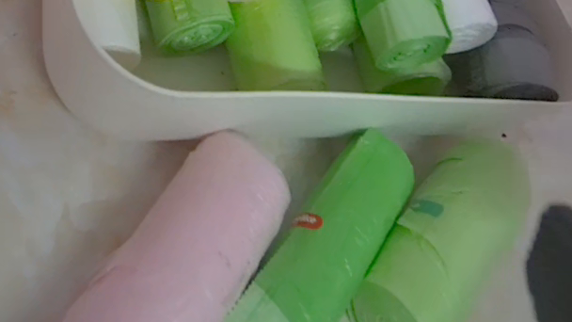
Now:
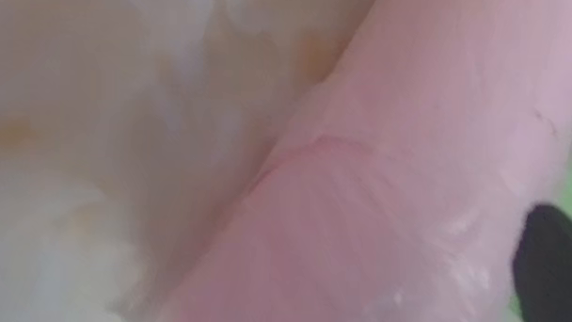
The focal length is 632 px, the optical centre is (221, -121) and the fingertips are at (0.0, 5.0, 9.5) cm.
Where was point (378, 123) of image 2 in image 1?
[140, 258]
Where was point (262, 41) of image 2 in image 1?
[89, 236]
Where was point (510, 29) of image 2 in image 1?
[211, 212]
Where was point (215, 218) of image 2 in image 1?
out of view
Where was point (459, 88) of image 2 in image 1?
[182, 239]
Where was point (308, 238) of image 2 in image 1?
[98, 308]
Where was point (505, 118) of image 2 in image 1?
[202, 253]
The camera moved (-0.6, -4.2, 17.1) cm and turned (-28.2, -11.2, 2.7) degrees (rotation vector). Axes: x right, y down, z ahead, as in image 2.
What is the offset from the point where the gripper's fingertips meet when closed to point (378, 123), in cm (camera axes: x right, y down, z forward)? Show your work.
Same point in image 1: (140, 258)
Lens distortion: small, but non-square pixels can throw off triangulation
Depth by eye: about 13.0 cm
Right of the camera: about 3.2 cm
Down from the camera: about 4.7 cm
From the fingertips = (right, down, depth) - fingertips = (3.2, 4.7, 13.0) - (0.0, 5.0, 9.5) = (3.2, -0.3, 3.5) cm
Between the fingers? no
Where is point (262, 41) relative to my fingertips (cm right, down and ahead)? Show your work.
Same point in image 1: (89, 236)
Lens distortion: small, but non-square pixels can throw off triangulation
Depth by eye: about 16.6 cm
Right of the camera: about 1.1 cm
Down from the camera: about 4.0 cm
From the fingertips = (right, down, depth) - fingertips = (1.1, 4.0, 16.6) - (0.0, 5.0, 9.5) = (1.1, -1.0, 7.1) cm
Between the fingers? no
